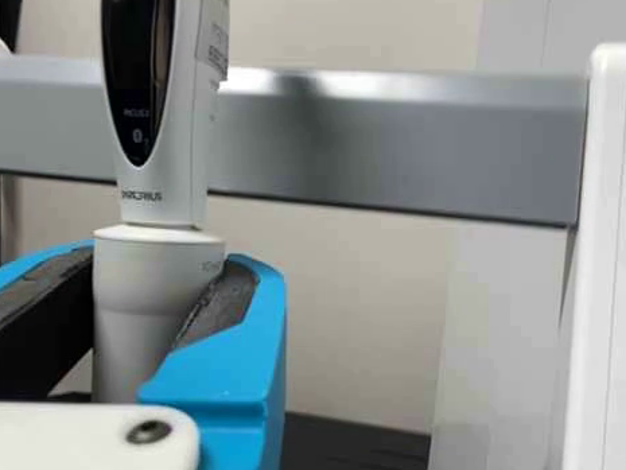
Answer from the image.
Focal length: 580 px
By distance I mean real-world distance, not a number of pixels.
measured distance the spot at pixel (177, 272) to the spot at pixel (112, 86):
4 cm
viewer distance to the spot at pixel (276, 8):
87 cm
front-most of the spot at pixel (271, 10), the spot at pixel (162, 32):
The spot at pixel (162, 32)
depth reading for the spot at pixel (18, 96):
25 cm
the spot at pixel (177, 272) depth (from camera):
11 cm
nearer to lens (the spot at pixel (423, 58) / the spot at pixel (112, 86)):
The spot at pixel (112, 86)
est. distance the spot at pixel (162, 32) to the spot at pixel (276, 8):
82 cm
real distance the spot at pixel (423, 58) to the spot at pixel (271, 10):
24 cm
